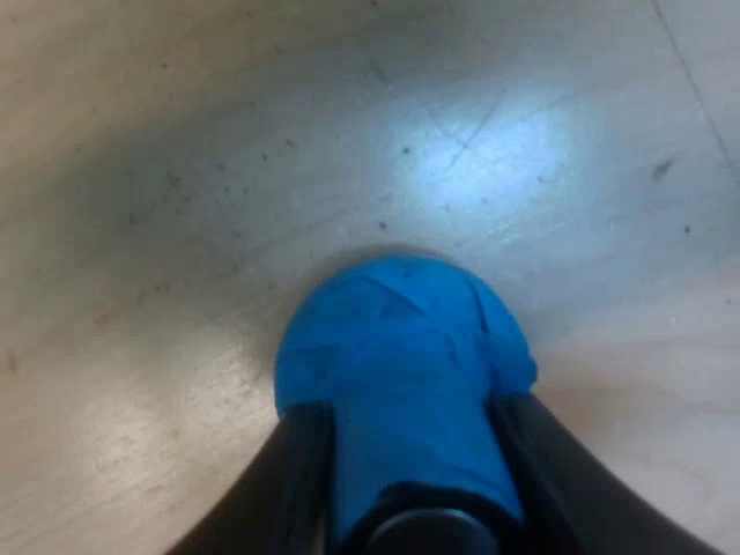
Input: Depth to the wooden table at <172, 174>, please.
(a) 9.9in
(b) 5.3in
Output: b
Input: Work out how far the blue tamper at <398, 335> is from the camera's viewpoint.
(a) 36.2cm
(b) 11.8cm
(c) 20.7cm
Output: b
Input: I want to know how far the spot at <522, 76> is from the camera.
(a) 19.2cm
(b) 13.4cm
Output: b
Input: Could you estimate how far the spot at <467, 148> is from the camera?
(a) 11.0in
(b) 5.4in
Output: b
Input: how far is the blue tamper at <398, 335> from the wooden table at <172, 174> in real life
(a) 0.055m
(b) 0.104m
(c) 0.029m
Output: a
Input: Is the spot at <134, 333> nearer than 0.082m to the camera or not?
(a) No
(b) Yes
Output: a
